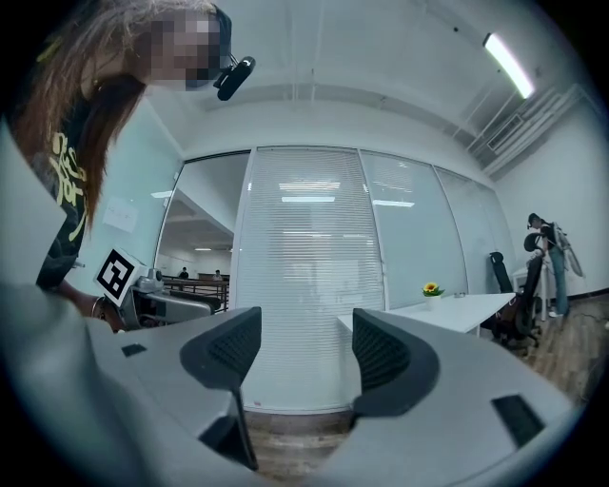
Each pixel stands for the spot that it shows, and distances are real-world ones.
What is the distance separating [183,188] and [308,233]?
5.677 ft

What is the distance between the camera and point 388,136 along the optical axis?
147.2 centimetres

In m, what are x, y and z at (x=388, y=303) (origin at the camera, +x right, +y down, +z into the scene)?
(0.620, 0.474, 0.935)

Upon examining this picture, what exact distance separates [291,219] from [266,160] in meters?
0.705

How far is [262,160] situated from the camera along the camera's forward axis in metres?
1.281

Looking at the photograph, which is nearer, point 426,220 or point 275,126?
point 426,220

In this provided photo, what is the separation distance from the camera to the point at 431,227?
1.147 metres

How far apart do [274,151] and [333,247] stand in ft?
3.733

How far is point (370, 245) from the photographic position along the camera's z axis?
107.6cm

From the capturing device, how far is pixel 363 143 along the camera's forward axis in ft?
4.570

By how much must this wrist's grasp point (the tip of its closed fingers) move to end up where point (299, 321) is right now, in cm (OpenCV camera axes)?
(-3.7, 49.8, 78.7)

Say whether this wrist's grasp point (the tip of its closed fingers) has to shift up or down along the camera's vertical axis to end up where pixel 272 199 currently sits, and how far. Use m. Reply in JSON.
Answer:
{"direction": "up", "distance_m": 0.400}

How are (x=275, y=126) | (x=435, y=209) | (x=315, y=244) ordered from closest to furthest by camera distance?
(x=315, y=244), (x=435, y=209), (x=275, y=126)

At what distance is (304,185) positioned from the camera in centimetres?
121.2

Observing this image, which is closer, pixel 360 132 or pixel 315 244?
pixel 315 244

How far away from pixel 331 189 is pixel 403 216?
0.716 metres

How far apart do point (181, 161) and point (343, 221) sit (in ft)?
6.293

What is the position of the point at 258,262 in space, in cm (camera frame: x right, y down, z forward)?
(-34.3, 15.5, 100.0)

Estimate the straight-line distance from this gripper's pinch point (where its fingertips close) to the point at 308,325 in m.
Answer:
0.943

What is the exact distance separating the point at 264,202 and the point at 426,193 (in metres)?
1.698

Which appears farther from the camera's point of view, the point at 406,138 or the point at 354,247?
the point at 406,138

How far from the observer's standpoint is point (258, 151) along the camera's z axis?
1.317 metres

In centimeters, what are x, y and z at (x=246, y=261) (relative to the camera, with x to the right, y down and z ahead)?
(-42.9, 14.9, 99.6)

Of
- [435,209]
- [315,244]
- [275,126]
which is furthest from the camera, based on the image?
[275,126]

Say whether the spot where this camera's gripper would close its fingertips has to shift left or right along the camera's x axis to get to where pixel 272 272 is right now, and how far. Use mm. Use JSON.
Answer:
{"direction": "left", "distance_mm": 227}

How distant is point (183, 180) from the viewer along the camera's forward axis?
1351mm

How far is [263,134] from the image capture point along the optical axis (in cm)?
138.1
